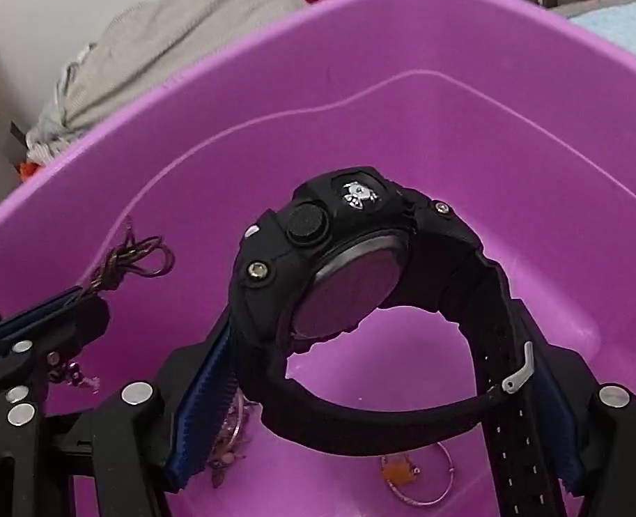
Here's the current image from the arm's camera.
(1) Quick check: how far is pixel (88, 291) from pixel (210, 258) (cm)? Digits only.
Solution: 11.2
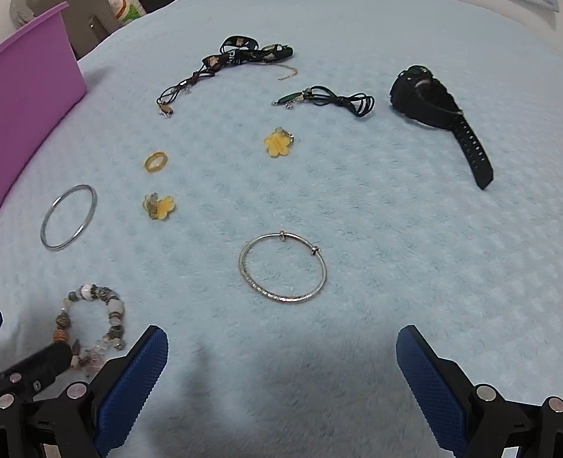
(2) Quick check: how far is pixel (196, 367) from pixel (151, 177) (cm)? Digits only.
Solution: 16.1
